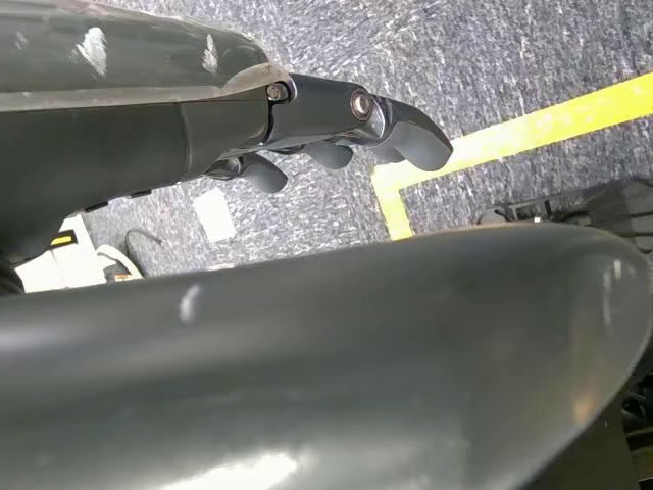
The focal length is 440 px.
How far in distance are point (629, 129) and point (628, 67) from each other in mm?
69

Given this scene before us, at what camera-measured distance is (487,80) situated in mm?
587

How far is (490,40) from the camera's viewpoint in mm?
571

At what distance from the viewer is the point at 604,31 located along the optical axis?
0.499m

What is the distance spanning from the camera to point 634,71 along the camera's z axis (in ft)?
1.619

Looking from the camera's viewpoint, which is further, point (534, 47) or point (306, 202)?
point (306, 202)

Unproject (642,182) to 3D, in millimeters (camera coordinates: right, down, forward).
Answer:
(371, -74, 510)

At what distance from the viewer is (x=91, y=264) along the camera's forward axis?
4.790 ft

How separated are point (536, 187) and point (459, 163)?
4.32 inches

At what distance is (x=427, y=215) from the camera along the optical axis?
69.7cm

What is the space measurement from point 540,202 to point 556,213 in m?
0.026

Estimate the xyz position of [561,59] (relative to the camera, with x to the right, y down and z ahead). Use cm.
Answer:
(28.8, -22.7, 53.1)

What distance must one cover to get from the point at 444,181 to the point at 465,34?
0.203 m

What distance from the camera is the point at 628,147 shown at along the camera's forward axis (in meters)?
0.517

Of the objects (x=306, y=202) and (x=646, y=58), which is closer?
(x=646, y=58)

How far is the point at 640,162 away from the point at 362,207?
411 mm

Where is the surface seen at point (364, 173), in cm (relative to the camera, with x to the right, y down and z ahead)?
(6.6, -12.4, 76.1)

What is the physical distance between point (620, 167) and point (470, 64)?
231 millimetres

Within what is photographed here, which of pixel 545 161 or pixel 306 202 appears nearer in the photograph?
pixel 545 161

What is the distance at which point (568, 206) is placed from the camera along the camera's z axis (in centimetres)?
56.0

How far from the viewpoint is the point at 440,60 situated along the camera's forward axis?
0.615 metres
